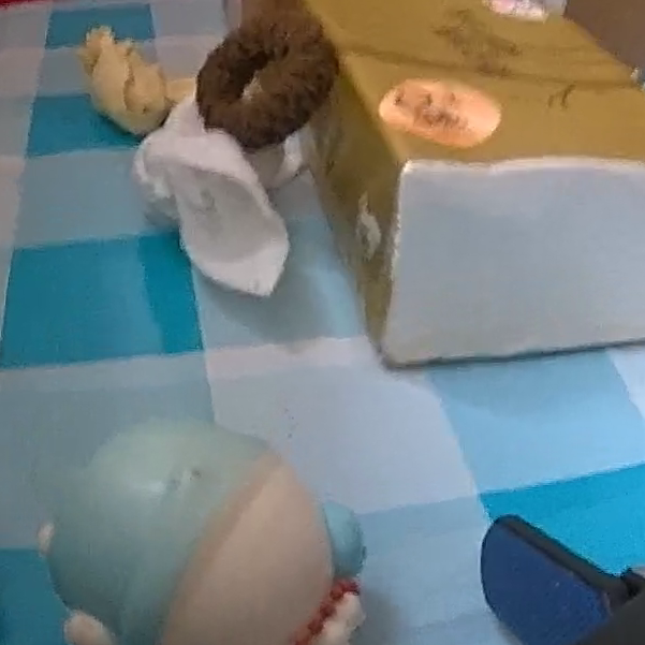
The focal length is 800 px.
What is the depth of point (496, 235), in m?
0.180
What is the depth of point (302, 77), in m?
0.212
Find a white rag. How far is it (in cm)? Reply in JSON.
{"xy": [194, 175], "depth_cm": 21.3}
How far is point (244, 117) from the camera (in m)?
0.223
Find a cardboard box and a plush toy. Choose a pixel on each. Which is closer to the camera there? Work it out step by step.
Cardboard box: at (511, 194), depth ≈ 17.3 cm
Plush toy: at (194, 562), depth ≈ 11.8 cm
Compare the depths: 11.8 < 17.3
Closer to the camera: plush toy
